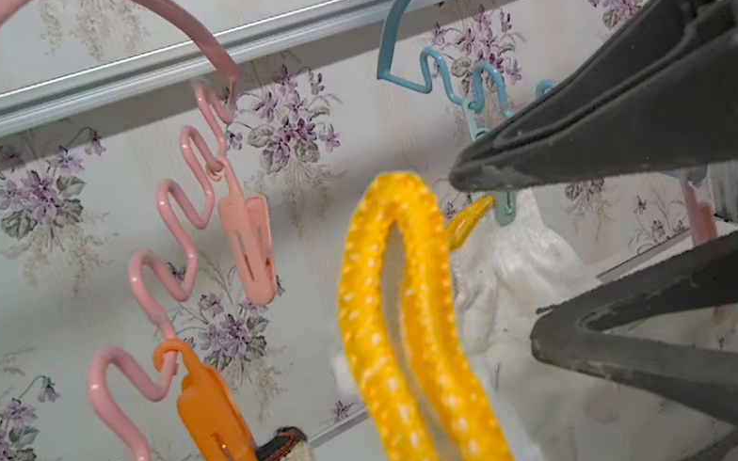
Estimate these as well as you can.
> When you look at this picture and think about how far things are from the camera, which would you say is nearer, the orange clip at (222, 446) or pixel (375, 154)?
The orange clip at (222, 446)
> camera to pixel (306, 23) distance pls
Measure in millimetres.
603 millimetres
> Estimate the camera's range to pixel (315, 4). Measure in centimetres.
60.9 centimetres
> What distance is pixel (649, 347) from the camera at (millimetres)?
139 millimetres
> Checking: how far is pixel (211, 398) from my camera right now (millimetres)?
261 millimetres
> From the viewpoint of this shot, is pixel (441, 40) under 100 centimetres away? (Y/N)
Y
